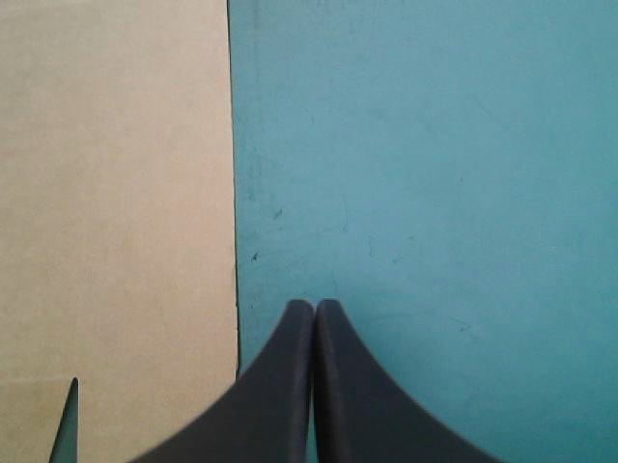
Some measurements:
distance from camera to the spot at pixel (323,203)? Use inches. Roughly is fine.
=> ~12 in
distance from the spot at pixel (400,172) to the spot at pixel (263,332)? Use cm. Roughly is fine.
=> ~14 cm
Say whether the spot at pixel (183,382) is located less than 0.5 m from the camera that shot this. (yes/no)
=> yes
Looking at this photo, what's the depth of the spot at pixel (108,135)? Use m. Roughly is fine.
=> ~0.34 m
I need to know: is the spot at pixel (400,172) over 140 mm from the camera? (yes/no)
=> yes
